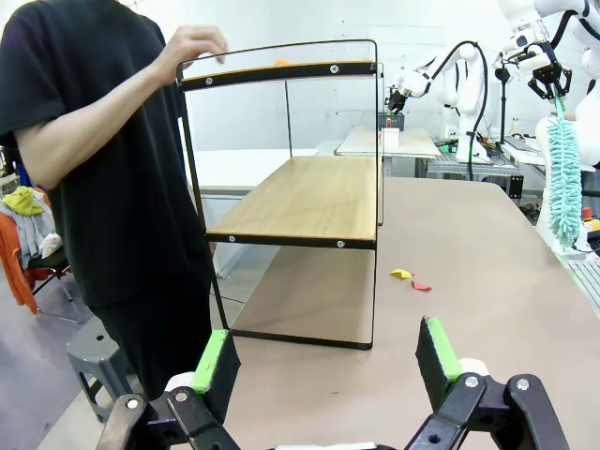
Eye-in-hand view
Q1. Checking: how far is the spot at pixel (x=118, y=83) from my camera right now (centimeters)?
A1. That's 46.7 cm.

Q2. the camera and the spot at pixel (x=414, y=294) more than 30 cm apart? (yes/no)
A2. yes

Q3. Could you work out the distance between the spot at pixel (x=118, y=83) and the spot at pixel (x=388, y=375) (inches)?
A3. Around 23.8 in, point to point.

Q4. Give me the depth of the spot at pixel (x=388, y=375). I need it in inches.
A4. Approximately 14.9 in.

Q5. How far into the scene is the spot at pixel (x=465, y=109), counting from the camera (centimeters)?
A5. I'd say 177.3 cm.

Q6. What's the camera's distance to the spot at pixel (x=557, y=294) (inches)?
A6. The camera is 18.6 in from the spot at pixel (x=557, y=294).

